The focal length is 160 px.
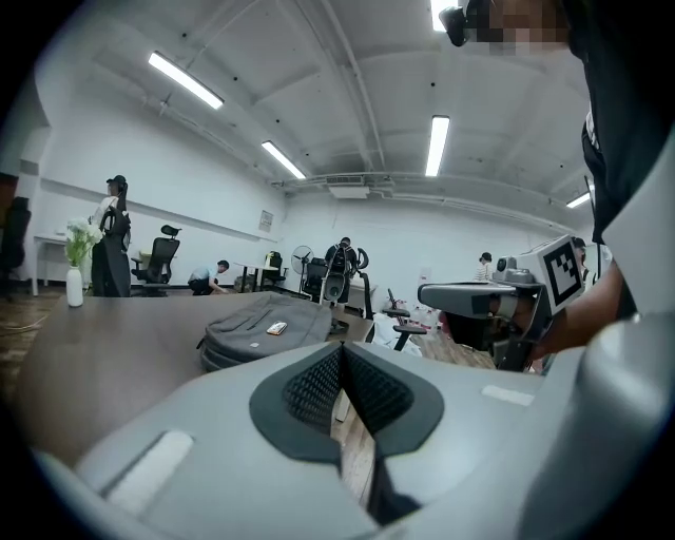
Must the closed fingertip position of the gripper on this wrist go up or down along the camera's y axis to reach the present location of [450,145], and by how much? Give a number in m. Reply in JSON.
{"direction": "up", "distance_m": 2.106}

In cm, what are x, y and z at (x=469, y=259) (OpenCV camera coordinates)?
(283.3, -11.5, 289.9)

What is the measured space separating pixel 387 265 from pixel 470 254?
1896mm

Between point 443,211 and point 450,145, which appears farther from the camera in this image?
point 443,211

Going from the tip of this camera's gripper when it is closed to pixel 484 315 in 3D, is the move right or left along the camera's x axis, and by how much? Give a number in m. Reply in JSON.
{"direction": "right", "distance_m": 0.133}

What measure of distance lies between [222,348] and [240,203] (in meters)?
3.996

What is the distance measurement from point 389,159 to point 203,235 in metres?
4.139

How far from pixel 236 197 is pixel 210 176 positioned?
771 millimetres

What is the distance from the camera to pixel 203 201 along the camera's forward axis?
8.099 feet

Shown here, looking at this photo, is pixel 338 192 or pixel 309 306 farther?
pixel 338 192

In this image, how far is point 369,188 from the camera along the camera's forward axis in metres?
3.219

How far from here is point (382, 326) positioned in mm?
1241

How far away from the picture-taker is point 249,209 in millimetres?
3526

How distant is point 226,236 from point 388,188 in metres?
3.763

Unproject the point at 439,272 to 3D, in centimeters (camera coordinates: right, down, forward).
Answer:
(214.9, 15.9, 310.4)

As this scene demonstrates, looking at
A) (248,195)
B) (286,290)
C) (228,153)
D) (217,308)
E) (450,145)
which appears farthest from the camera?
(286,290)

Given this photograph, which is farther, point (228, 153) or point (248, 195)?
point (248, 195)

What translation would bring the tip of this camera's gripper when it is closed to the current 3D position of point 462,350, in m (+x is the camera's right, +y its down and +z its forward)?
(2.007, 1.349, 1.933)

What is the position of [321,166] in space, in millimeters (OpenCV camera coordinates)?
(-433, -2370, 3437)

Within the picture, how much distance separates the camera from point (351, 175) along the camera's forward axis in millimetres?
3076

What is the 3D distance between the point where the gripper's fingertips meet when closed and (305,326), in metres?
0.447

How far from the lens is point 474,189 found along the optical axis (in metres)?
2.828

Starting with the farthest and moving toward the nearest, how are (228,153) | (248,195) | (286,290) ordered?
(286,290), (248,195), (228,153)

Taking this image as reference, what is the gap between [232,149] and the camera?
2384 millimetres

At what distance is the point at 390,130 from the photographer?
2.098 metres

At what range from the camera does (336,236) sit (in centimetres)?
403.1

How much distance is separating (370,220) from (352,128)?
81.62 inches
